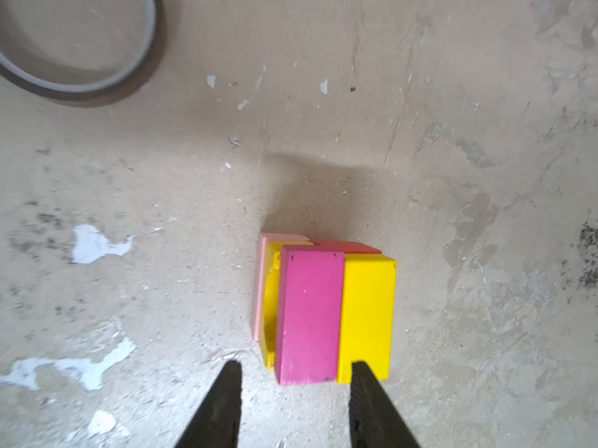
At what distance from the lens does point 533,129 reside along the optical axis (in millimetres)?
253

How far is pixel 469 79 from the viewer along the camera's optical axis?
23.4 cm

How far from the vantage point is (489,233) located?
252 millimetres

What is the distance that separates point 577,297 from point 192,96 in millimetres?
341

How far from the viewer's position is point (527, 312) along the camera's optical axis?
0.888 feet

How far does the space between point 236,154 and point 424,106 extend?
13.8 cm

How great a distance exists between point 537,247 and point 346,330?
0.663ft

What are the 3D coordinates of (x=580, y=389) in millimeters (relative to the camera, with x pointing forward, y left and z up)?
(295, -245, -134)

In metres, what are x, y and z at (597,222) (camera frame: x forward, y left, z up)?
(0.281, -0.256, 0.002)

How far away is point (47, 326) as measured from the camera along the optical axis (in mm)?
182

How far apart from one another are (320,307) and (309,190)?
0.079m

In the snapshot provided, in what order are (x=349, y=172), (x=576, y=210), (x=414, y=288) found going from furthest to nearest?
(x=576, y=210) > (x=414, y=288) > (x=349, y=172)

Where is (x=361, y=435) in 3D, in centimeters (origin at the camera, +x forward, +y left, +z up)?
(8.6, -1.6, -5.0)

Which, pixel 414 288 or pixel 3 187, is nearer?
pixel 3 187

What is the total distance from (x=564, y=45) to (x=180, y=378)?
0.366 meters

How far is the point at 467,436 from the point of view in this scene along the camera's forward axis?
0.267 meters

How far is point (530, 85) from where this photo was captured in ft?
0.816

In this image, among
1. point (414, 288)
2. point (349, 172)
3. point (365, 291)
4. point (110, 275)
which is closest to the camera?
point (365, 291)

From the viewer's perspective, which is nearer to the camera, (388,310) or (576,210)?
(388,310)

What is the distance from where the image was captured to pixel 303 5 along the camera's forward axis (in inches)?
7.78

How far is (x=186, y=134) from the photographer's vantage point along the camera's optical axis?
7.42 inches

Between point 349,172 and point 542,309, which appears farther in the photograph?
point 542,309
